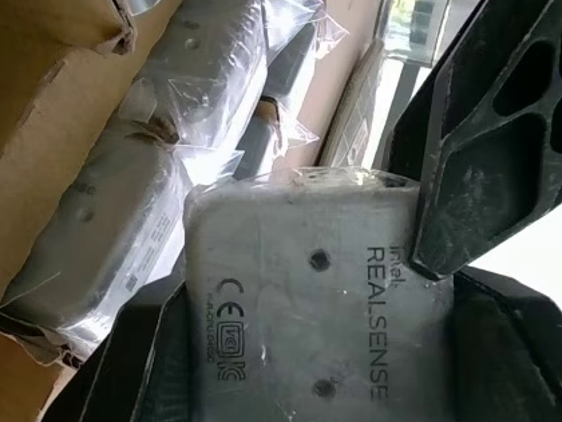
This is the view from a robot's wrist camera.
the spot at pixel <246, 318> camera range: 8 cm
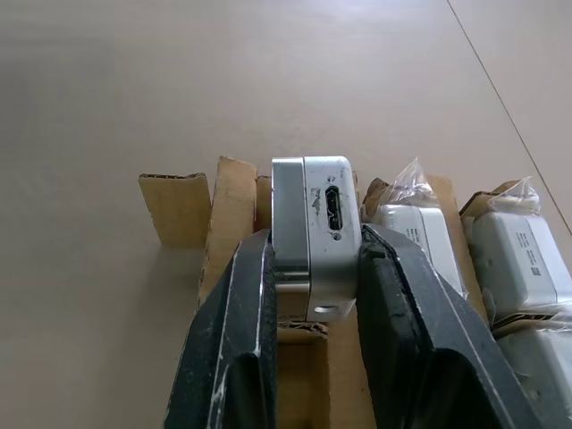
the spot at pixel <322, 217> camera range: 9 cm
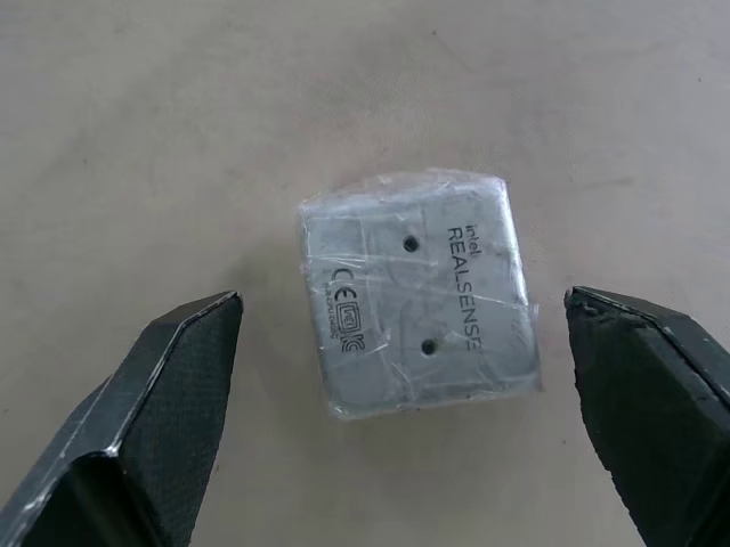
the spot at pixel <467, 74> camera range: 12 cm
